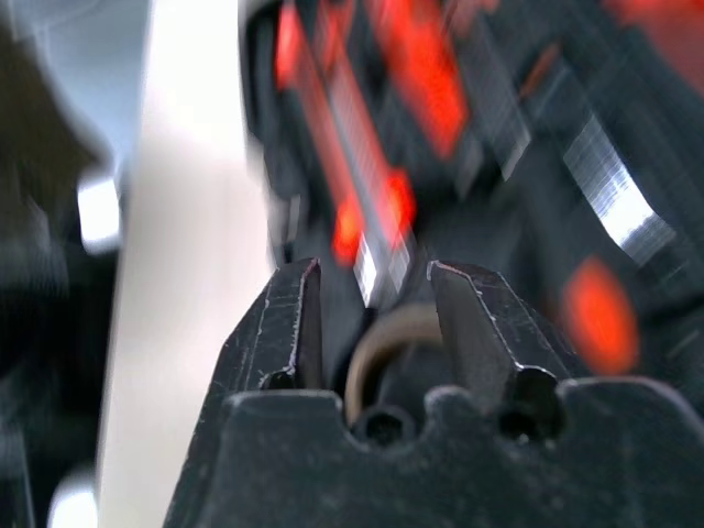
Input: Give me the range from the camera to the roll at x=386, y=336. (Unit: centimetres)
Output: 15 cm
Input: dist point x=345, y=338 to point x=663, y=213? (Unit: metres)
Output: 0.11 m
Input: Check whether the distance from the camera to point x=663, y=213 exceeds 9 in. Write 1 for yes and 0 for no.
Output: 0
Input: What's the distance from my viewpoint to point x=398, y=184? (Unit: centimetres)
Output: 17 cm
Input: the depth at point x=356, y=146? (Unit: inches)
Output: 7 in
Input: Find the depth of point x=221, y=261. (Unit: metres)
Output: 0.19 m
